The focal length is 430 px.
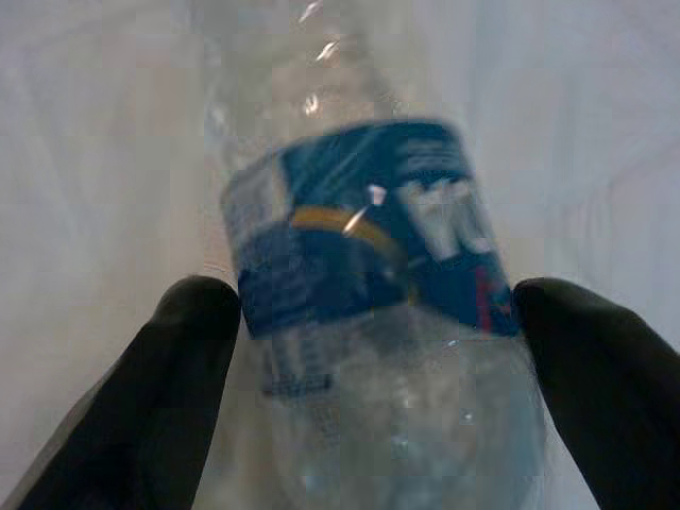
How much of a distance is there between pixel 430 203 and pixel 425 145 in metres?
0.01

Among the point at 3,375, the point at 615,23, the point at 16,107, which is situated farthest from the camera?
the point at 615,23

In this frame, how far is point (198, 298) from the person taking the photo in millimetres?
84

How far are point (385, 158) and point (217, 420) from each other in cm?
6.0

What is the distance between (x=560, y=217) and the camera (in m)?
0.13

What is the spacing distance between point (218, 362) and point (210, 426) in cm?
1.2

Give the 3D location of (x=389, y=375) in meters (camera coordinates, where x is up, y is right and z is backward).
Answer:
(-0.021, 0.008, -0.074)

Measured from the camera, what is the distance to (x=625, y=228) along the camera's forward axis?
12.9 centimetres

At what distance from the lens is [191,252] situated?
0.11 meters

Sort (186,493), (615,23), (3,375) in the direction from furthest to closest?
(615,23) → (3,375) → (186,493)

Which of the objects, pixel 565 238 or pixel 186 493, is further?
pixel 565 238

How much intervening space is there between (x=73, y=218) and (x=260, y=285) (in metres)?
0.06

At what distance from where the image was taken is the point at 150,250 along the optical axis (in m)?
0.11

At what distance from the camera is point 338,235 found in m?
0.08

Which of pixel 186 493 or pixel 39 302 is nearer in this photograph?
pixel 186 493

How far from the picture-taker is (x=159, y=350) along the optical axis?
68 millimetres

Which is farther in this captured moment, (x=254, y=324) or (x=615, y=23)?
(x=615, y=23)

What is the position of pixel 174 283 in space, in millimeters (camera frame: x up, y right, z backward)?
(-7, -41, -104)

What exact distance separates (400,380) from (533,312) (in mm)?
34

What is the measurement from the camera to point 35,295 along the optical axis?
10.3cm

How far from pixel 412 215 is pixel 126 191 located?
0.255 feet

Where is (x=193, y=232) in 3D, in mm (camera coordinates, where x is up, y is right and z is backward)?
(6, -38, -110)

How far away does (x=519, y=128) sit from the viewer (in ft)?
0.43
